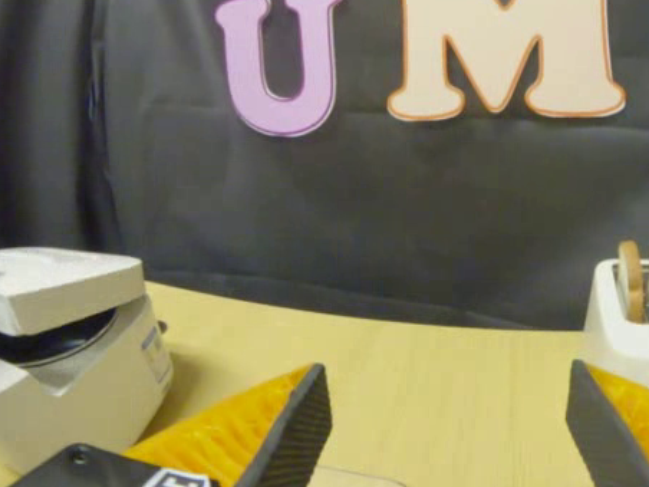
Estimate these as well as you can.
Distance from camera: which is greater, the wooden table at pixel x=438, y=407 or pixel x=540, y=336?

pixel x=540, y=336

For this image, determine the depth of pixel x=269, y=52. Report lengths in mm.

767mm

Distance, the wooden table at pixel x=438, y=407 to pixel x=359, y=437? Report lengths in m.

0.101m

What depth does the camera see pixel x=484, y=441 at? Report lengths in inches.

17.0in

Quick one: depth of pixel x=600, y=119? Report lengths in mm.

548mm

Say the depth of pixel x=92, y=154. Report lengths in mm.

928mm

